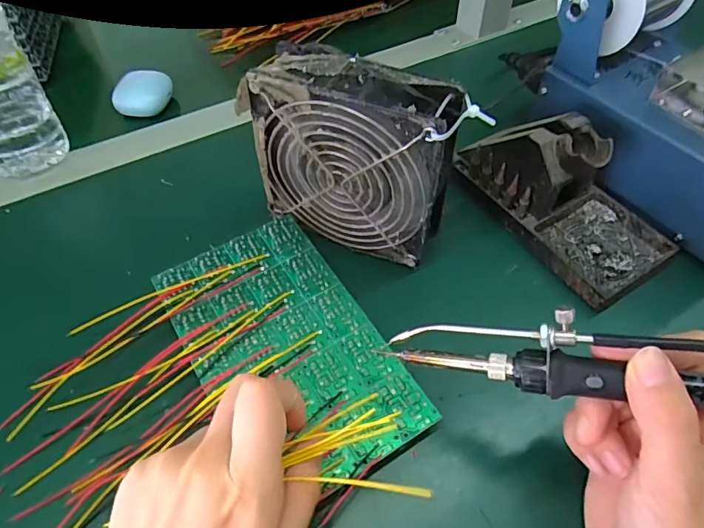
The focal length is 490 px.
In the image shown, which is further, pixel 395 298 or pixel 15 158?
pixel 15 158

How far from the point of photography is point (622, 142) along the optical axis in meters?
0.344

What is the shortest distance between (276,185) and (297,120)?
0.062m

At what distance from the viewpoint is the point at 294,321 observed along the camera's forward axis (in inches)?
11.81

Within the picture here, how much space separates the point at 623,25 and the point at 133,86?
1.316 feet

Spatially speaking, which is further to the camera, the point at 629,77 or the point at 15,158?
the point at 15,158

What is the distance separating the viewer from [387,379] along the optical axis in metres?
0.277

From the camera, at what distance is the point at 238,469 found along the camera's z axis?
18.7 centimetres

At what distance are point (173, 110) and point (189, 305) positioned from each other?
10.29 inches

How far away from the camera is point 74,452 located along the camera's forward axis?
26.5 centimetres

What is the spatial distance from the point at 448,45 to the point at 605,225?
10.91 inches

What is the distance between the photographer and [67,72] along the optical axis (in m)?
0.595

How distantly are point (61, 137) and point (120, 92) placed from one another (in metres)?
0.067

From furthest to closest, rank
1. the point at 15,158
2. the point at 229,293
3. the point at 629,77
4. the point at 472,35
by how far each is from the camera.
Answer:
the point at 472,35 → the point at 15,158 → the point at 629,77 → the point at 229,293

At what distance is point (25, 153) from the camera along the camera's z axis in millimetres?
400

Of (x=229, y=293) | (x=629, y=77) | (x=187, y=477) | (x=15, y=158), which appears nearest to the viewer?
(x=187, y=477)

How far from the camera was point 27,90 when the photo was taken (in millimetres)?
390

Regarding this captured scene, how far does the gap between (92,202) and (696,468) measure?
0.418m

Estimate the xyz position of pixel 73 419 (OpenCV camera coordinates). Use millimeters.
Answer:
(-156, 87, 274)

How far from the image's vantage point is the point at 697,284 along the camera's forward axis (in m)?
0.331

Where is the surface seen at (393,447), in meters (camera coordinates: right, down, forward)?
(0.022, 0.095, 0.254)

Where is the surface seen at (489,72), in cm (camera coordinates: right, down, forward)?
(13.6, -18.9, 48.4)

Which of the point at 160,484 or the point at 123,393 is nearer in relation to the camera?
the point at 160,484
